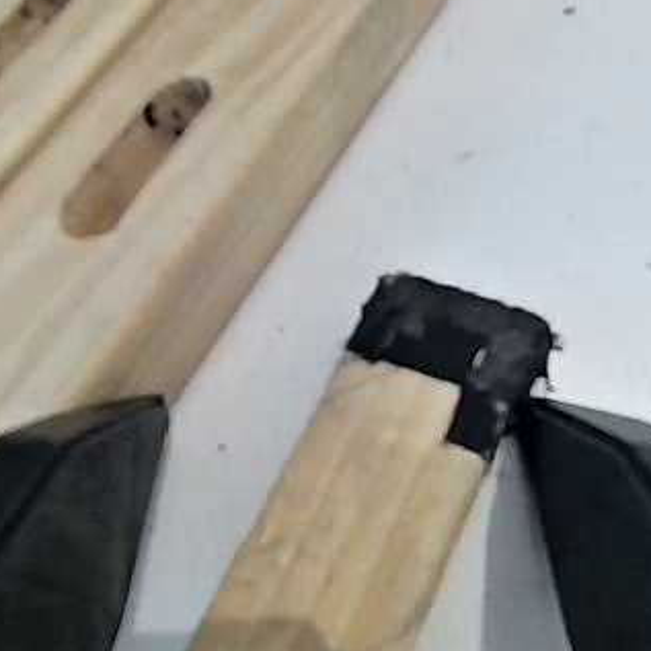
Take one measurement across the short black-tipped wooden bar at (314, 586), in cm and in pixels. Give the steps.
Actual size ≈ 2.6 cm
Opposite edges: (239, 550), (418, 637)
Size in pixels = √((418 − 239)² + (637 − 550)²) = 199 px
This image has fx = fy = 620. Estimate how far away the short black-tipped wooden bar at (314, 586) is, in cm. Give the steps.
Depth = focal length × actual size / size in pixels = 620 × 2.6 / 199 = 8.1 cm
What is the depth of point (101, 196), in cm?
10.0
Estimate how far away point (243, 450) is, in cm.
10.3
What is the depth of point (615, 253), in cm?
11.0
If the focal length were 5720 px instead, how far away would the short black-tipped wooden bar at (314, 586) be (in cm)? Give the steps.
Depth = focal length × actual size / size in pixels = 5720 × 2.6 / 199 = 74.7 cm
